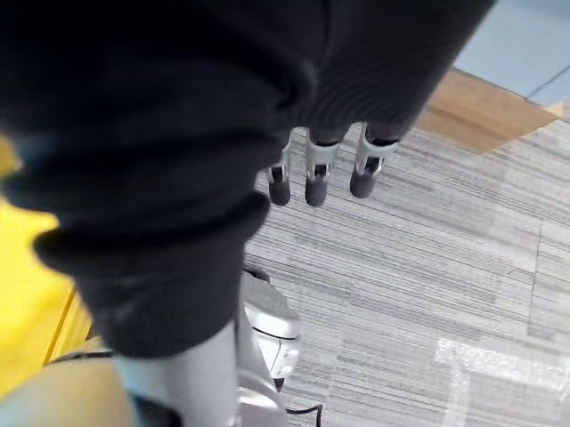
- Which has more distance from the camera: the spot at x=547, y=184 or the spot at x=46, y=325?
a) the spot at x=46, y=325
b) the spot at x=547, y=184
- b
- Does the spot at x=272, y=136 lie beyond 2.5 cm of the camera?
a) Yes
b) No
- a
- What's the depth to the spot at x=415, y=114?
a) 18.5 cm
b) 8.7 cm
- b
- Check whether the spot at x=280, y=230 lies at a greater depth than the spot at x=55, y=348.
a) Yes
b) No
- a
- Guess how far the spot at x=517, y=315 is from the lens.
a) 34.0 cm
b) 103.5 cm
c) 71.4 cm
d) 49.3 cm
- c
